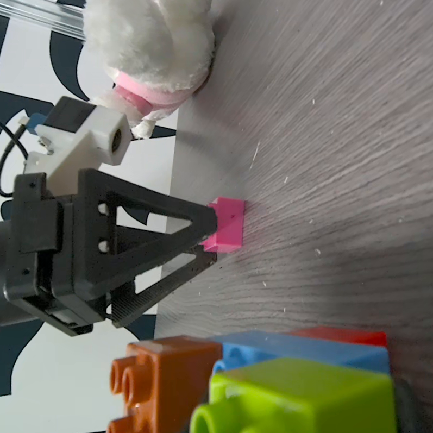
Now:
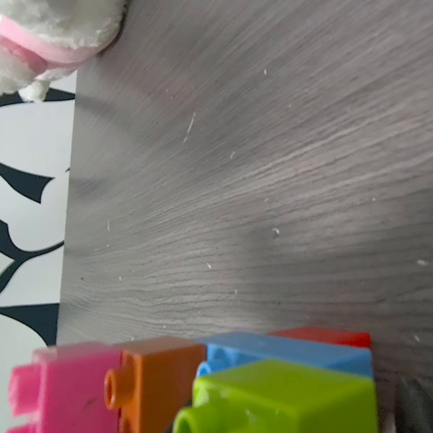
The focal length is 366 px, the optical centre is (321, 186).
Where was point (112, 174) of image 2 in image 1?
[198, 199]
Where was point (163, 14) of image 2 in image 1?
[240, 57]
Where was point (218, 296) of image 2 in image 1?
[270, 313]
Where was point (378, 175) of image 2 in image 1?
[405, 197]
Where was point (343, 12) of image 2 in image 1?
[377, 40]
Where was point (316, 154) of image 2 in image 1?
[352, 177]
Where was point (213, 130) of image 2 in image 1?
[272, 157]
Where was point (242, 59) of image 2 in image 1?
[296, 91]
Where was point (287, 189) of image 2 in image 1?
[328, 212]
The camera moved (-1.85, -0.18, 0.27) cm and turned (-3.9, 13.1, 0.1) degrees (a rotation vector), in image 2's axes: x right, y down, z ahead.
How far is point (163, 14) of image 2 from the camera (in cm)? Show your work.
In image 1: (240, 57)
Lens distortion: small, but non-square pixels can throw off triangulation
Depth ≈ 29.6 cm
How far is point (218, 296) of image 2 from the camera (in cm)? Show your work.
In image 1: (270, 313)
Lens distortion: small, but non-square pixels can throw off triangulation
Depth ≈ 18.3 cm
